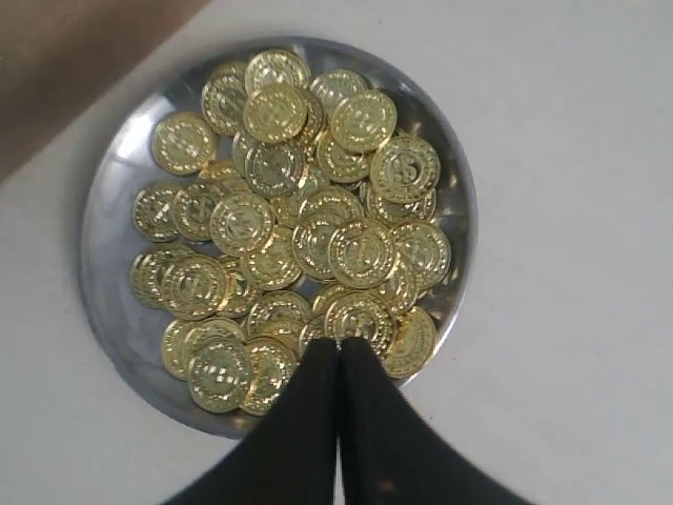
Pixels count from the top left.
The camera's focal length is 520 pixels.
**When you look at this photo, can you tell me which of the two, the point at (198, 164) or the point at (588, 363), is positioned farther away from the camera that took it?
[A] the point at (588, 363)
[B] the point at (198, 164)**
[B] the point at (198, 164)

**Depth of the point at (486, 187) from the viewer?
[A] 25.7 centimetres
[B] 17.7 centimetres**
[A] 25.7 centimetres

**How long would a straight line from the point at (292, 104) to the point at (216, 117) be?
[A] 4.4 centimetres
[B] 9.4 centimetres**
[A] 4.4 centimetres

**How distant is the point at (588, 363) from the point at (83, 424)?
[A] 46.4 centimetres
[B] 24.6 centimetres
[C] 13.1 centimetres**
[B] 24.6 centimetres

